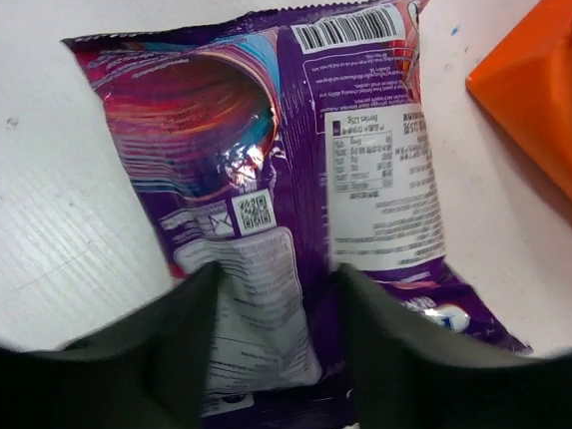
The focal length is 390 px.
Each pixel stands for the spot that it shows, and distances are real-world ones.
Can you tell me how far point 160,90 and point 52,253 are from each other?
8.3cm

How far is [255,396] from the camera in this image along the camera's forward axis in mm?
129

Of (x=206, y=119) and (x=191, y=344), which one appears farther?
(x=206, y=119)

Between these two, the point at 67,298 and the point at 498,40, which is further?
the point at 498,40

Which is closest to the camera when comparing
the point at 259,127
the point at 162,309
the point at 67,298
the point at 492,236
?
the point at 162,309

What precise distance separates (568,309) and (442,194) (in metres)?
0.083

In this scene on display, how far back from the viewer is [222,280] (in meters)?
0.127

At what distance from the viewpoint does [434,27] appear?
0.186 metres

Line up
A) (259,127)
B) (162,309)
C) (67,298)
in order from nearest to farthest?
(162,309)
(259,127)
(67,298)

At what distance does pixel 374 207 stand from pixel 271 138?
40 mm

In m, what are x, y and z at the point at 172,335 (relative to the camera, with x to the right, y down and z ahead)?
(-0.024, 0.026, 0.082)

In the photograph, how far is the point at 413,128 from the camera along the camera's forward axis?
13.1 centimetres

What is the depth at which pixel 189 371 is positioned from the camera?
0.095 meters

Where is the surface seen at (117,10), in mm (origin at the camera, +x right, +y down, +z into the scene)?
(-71, -86, 166)

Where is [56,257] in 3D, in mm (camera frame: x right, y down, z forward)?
(-92, 17, 154)

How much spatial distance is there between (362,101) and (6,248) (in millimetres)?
146

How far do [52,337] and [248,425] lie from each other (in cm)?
8.6

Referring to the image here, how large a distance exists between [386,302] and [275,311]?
0.037 metres

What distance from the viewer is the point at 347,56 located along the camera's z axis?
124mm

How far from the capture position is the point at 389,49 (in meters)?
0.127

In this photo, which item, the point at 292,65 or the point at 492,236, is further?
the point at 492,236

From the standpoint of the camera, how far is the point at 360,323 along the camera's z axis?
0.332 ft

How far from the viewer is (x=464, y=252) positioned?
0.179 meters
